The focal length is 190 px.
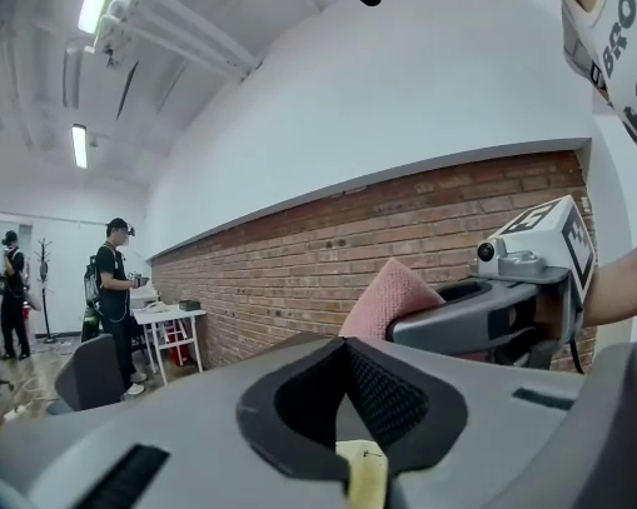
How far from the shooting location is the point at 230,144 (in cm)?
126.9

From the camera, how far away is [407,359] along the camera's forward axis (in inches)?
2.87

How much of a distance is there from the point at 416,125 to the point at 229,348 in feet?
6.33

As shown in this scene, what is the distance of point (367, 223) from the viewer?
0.80m

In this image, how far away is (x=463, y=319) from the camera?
0.276 feet

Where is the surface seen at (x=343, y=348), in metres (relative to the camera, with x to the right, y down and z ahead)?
(0.013, 0.054, 0.101)

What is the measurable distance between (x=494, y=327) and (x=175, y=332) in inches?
89.23

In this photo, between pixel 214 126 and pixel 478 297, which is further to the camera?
pixel 214 126

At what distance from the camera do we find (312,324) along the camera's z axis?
97.2cm

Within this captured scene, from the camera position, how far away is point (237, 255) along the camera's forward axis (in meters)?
1.36

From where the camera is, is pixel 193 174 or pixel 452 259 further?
pixel 193 174

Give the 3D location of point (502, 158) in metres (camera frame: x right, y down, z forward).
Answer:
(0.681, -0.359, 0.461)

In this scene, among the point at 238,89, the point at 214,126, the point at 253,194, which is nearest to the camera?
the point at 253,194

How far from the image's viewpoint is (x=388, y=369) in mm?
68

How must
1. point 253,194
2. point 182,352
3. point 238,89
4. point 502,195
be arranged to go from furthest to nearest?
point 182,352 > point 238,89 > point 253,194 > point 502,195

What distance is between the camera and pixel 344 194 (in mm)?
856

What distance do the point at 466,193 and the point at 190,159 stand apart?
250.5 cm

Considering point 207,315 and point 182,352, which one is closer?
point 207,315

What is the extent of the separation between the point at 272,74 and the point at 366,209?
1298mm

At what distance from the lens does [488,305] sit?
0.08m

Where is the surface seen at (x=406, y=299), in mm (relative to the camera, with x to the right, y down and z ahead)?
(50, 27, 102)

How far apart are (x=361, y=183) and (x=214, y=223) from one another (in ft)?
3.69

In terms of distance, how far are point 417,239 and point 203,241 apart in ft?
6.04
